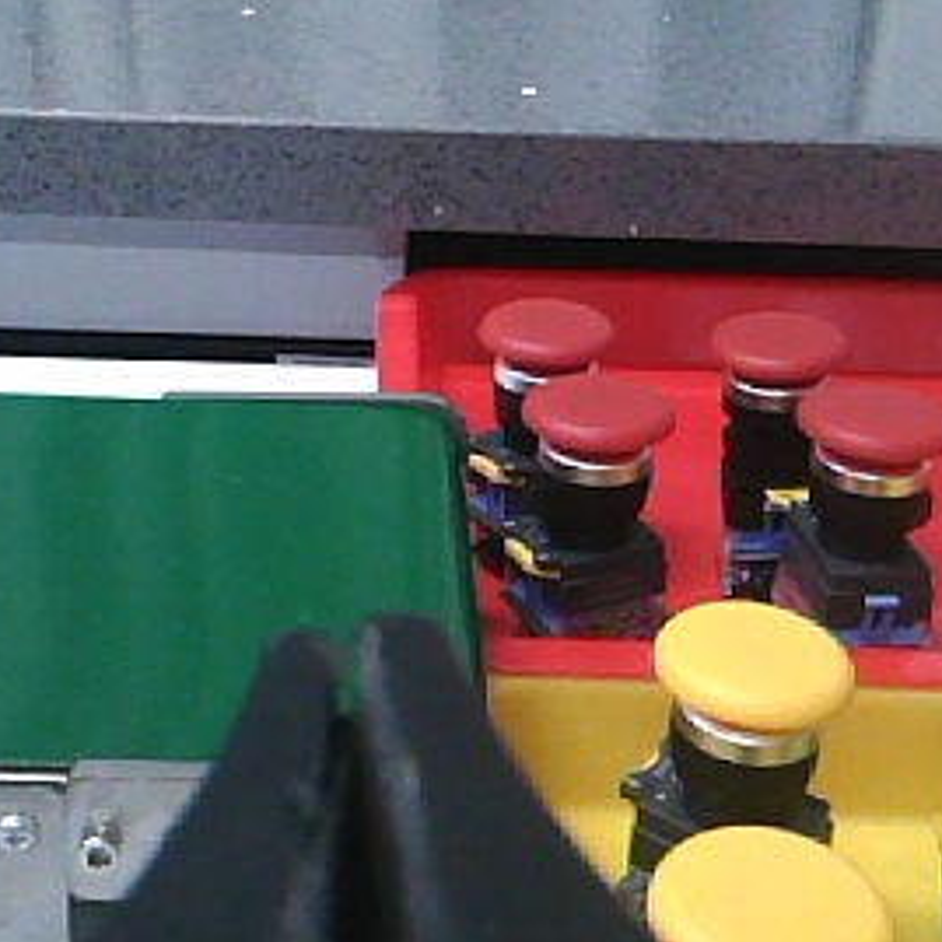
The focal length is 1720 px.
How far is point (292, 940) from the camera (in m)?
0.077
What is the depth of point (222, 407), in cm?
44.5
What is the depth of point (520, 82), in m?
0.650
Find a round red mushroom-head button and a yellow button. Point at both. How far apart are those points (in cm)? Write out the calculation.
Round red mushroom-head button: at (590, 414), depth ≈ 42.9 cm
Yellow button: at (747, 663), depth ≈ 33.2 cm
Gap across the image ≈ 4.4 cm
Depth gap = 42.9 − 33.2 = 9.7 cm
Total distance = √(gap across the image² + depth gap²) = √(4.4² + 9.7²) = 10.7 cm
